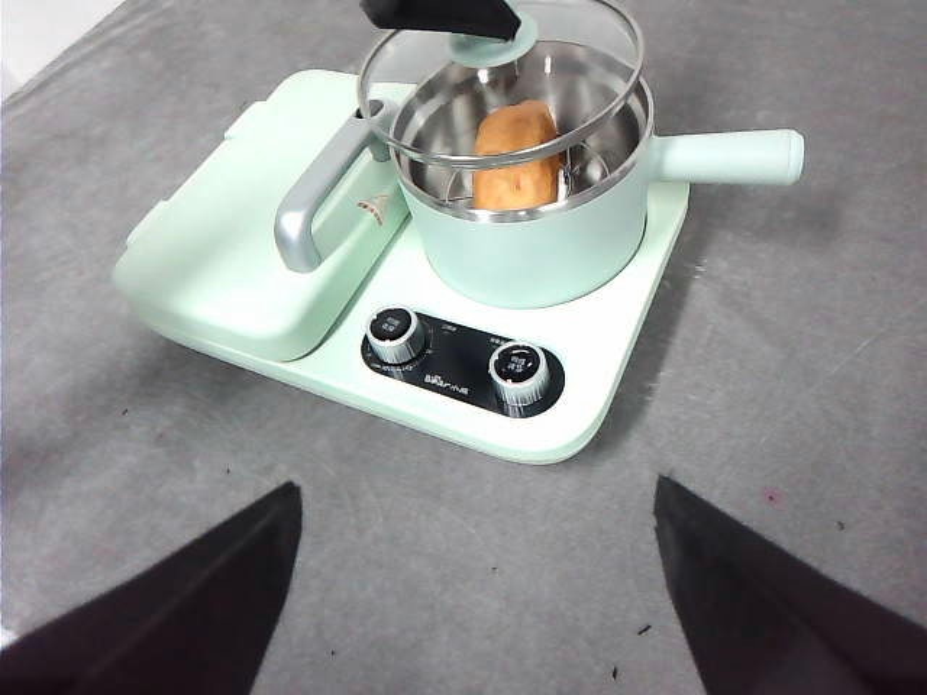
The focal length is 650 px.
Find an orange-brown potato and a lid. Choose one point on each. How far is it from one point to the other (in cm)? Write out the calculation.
Orange-brown potato: at (519, 126), depth ≈ 37.4 cm
Lid: at (542, 58), depth ≈ 37.9 cm
Difference across the image ≈ 4.3 cm
Depth difference = 37.9 - 37.4 = 0.5 cm
Total distance = √(difference across the image² + depth difference²) = √(4.3² + 0.5²) = 4.3 cm
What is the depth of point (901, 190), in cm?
48.4
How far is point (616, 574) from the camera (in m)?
0.368
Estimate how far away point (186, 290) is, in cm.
43.4
